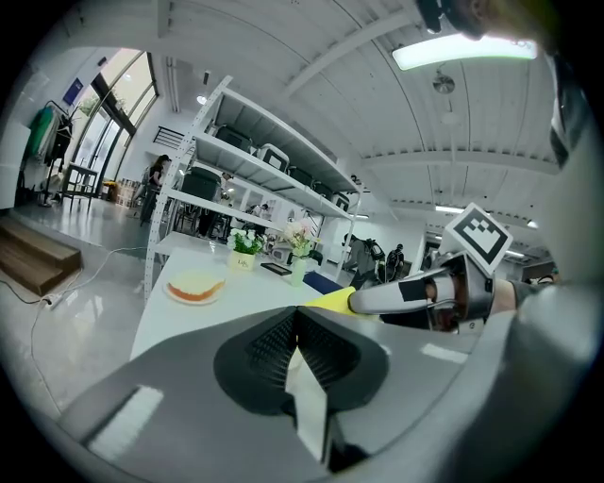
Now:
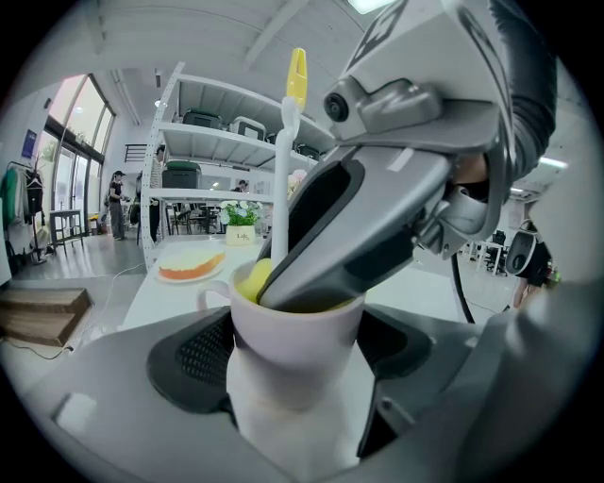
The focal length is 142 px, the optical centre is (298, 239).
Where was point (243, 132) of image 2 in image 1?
[267, 159]
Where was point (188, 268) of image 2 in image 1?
[194, 293]
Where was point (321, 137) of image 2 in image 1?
[336, 177]
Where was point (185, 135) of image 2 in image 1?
[215, 148]
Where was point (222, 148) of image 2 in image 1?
[245, 168]
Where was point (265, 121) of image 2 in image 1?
[290, 151]
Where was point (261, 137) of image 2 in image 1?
[283, 167]
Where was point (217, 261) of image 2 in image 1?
[217, 288]
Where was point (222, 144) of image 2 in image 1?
[246, 165]
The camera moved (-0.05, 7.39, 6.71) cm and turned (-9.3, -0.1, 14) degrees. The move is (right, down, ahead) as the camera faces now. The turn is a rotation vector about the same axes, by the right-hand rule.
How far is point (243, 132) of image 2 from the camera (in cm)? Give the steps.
Same point in image 1: (267, 159)
Lens distortion: too large to triangulate
Depth ~ 90.4 cm
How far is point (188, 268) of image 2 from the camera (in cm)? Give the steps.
Same point in image 1: (194, 293)
Lens distortion: too large to triangulate
Depth ~ 21.5 cm
